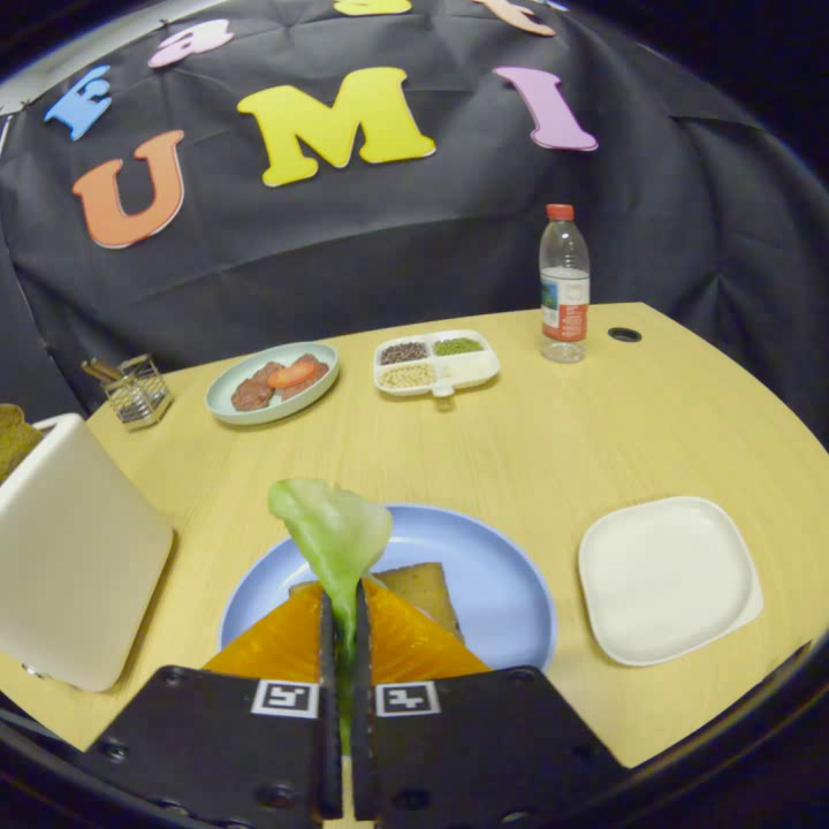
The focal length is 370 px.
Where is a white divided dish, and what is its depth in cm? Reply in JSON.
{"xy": [459, 370], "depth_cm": 44.2}
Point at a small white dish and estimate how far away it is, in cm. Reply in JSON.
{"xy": [286, 352], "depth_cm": 59.5}
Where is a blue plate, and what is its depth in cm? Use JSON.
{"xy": [495, 583], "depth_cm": 20.2}
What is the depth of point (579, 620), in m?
0.171
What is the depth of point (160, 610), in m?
0.230
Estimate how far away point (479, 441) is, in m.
0.349
